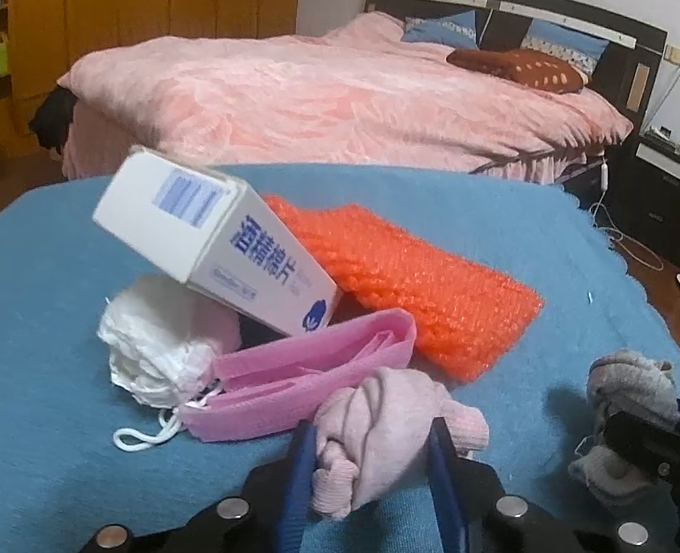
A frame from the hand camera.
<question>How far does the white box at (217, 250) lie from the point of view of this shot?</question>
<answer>Around 11cm</answer>
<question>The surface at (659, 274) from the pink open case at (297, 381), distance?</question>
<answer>Around 173cm</answer>
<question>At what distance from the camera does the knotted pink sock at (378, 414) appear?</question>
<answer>Around 11cm</answer>
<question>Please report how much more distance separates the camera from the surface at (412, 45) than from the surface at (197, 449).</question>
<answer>Around 170cm</answer>
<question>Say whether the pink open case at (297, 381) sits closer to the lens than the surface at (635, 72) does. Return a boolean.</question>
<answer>True</answer>
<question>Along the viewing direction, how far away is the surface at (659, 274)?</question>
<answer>Around 128cm</answer>
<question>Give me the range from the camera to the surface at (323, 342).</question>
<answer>Around 14cm</answer>
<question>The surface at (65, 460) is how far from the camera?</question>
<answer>Around 13cm</answer>
